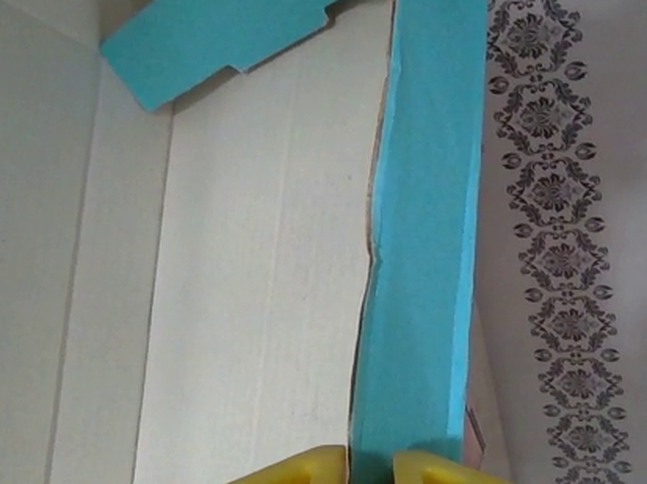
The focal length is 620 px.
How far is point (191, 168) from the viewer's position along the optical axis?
214 millimetres

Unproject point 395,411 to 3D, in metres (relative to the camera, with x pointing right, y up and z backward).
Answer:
(0.010, -0.024, -0.088)

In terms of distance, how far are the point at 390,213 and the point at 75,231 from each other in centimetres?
12.8

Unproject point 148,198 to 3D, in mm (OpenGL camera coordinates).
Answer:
(-60, 15, -215)

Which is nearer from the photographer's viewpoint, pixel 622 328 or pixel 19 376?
pixel 19 376

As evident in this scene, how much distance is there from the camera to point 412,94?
3.92 inches

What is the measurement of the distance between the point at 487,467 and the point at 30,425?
1.420ft

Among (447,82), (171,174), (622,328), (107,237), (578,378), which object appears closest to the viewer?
(447,82)

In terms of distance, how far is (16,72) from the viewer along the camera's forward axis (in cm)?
17.8

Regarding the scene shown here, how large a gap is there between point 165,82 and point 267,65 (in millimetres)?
37

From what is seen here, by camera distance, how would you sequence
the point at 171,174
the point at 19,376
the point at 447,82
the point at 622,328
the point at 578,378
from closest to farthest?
the point at 447,82
the point at 19,376
the point at 171,174
the point at 622,328
the point at 578,378

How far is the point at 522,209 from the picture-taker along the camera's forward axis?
487 mm

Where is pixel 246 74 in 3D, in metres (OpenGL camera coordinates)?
(-0.024, 0.053, -0.197)

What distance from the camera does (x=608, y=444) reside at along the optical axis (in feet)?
1.763

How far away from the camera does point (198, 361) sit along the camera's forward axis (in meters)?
0.194

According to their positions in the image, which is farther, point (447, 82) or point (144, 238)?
point (144, 238)

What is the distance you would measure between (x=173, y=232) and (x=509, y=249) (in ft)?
1.170

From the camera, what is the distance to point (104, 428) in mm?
192

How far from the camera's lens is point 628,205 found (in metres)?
0.449

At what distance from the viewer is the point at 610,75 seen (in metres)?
0.420

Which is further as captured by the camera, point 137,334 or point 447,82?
point 137,334

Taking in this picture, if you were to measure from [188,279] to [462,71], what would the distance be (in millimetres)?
125

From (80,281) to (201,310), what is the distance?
0.037m
